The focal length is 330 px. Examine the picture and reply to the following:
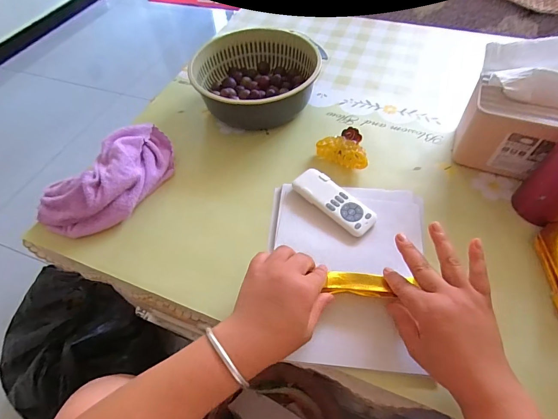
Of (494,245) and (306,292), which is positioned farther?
(494,245)

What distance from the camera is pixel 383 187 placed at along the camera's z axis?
1.625 feet

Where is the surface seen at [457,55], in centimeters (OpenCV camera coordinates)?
(37.4, -32.2, 69.4)

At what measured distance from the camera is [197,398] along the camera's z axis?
0.283 m

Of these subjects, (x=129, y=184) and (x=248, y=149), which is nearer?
(x=129, y=184)

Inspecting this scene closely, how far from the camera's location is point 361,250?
1.401 ft

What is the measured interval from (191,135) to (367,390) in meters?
0.468

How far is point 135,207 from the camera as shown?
479 mm

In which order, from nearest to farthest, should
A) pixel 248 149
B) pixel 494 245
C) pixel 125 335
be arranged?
pixel 494 245, pixel 248 149, pixel 125 335

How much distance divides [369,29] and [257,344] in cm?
73.9

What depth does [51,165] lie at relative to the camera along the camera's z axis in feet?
4.127

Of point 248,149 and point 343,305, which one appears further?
point 248,149

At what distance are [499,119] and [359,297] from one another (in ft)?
0.987

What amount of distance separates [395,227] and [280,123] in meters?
0.271

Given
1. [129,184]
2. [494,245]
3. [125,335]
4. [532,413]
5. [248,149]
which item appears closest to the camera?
[532,413]

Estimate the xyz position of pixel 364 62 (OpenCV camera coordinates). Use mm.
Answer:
(179, -307, 692)

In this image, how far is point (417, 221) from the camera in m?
0.447

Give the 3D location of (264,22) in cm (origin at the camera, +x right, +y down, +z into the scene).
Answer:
(-3.6, -46.8, 83.1)

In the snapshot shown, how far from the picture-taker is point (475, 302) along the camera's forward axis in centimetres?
31.4

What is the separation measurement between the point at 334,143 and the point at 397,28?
44.0cm

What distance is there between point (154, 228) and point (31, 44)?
2140 mm

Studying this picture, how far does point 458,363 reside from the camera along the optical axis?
0.289m

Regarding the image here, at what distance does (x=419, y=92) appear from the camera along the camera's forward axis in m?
0.625
